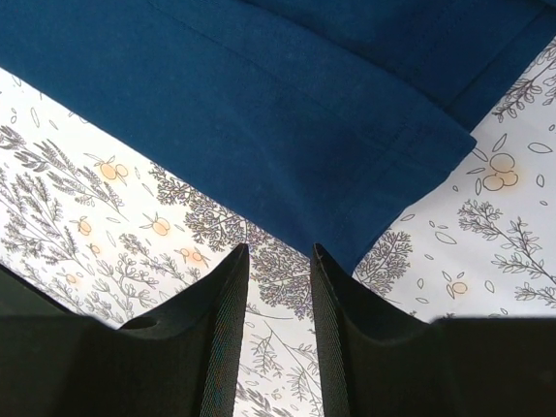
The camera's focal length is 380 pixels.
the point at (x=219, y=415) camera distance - 0.082 m
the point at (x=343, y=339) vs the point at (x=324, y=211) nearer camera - the point at (x=343, y=339)
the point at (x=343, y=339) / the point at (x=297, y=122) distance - 0.113 m
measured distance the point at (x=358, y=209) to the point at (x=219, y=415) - 0.122 m
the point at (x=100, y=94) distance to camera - 0.198 m
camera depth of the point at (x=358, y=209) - 0.183 m
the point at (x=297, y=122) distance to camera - 0.164 m
